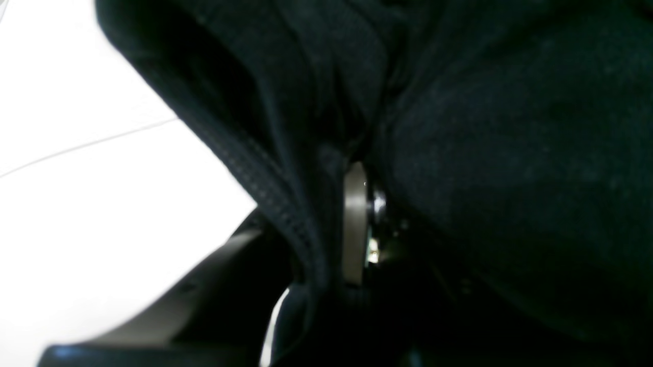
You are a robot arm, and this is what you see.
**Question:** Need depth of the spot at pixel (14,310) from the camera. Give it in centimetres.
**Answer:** 22.8 centimeters.

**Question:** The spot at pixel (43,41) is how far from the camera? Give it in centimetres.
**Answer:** 21.3 centimeters.

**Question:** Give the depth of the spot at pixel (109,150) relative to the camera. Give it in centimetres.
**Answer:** 20.4 centimeters.

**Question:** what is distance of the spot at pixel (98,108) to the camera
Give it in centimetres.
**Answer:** 20.5 centimeters.

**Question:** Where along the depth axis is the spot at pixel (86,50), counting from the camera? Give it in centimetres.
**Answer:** 20.5 centimeters.

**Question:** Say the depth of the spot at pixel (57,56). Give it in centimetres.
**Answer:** 21.1 centimeters.

